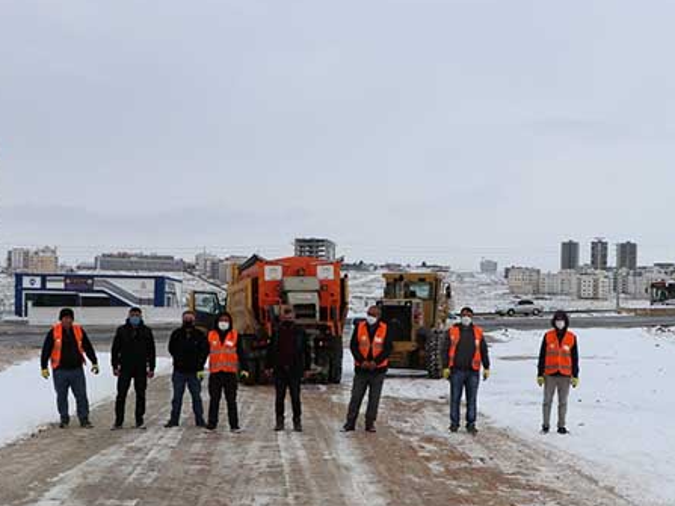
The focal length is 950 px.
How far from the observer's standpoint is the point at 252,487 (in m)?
9.54

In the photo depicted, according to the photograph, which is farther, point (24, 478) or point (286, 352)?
point (286, 352)

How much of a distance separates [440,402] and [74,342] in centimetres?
806

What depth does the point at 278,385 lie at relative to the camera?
1393 cm

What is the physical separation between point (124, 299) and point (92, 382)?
55938 mm

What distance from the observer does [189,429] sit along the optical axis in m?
14.1

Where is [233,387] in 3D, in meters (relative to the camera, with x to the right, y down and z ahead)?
(-1.52, 1.97, 13.94)

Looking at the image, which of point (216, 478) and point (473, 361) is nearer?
point (216, 478)

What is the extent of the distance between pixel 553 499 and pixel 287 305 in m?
13.9

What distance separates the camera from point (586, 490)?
976cm

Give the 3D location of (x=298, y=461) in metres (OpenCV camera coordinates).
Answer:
(-0.46, 2.44, 11.18)

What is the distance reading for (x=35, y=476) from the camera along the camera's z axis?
10022 millimetres

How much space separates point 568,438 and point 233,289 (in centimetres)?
1387

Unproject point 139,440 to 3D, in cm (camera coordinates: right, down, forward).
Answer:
(-267, 252, 1287)

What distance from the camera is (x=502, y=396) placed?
2010 cm

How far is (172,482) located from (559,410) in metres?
6.52

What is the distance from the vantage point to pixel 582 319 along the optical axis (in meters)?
66.1

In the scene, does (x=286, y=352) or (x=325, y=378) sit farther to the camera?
(x=325, y=378)

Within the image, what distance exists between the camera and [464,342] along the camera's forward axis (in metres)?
14.4

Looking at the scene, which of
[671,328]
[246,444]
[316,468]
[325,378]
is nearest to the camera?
[316,468]

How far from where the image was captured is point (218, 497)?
897 cm

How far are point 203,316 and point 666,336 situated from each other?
23.3 meters

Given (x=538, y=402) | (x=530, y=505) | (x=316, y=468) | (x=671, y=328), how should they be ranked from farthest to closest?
(x=671, y=328) → (x=538, y=402) → (x=316, y=468) → (x=530, y=505)
